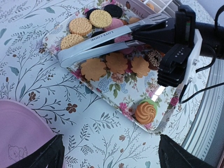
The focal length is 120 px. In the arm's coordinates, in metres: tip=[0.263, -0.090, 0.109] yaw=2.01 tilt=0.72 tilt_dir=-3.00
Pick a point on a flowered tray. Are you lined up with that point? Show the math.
Flowered tray: pixel (140, 91)
Going straight down, the gripper lands at: (95, 127)
Offset right in the image ≈ 0.084 m
Offset up in the image ≈ 0.066 m
Image right, in the arm's axes = (cos(yaw), sin(yaw)) = (cos(2.01), sin(2.01)) = (-0.425, 0.905)
Image up, in the arm's axes = (-sin(yaw), cos(yaw)) = (-0.905, -0.425)
Move = offset right × image right + offset up × image up = 0.084 × (-0.425, 0.905) + 0.066 × (-0.905, -0.425) = (-0.095, 0.048) m
Goal = tip + move = (0.263, -0.090) + (-0.095, 0.048) = (0.168, -0.042) m
Distance to move = √((-0.095)² + 0.048²) = 0.106 m
Lined up (within 0.02 m)? 0.106 ≥ 0.02, so no
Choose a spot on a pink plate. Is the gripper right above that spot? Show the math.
Pink plate: pixel (17, 133)
Going straight down, the gripper lands at: (95, 127)
Offset right in the image ≈ -0.143 m
Offset up in the image ≈ -0.022 m
Image right, in the arm's axes = (cos(yaw), sin(yaw)) = (cos(2.01), sin(2.01)) = (-0.425, 0.905)
Image up, in the arm's axes = (-sin(yaw), cos(yaw)) = (-0.905, -0.425)
Move = offset right × image right + offset up × image up = -0.143 × (-0.425, 0.905) + (-0.022) × (-0.905, -0.425) = (0.081, -0.120) m
Goal = tip + move = (0.263, -0.090) + (0.081, -0.120) = (0.344, -0.210) m
Distance to move = √(0.081² + (-0.120)²) = 0.145 m
Lined up (within 0.02 m)? 0.145 ≥ 0.02, so no
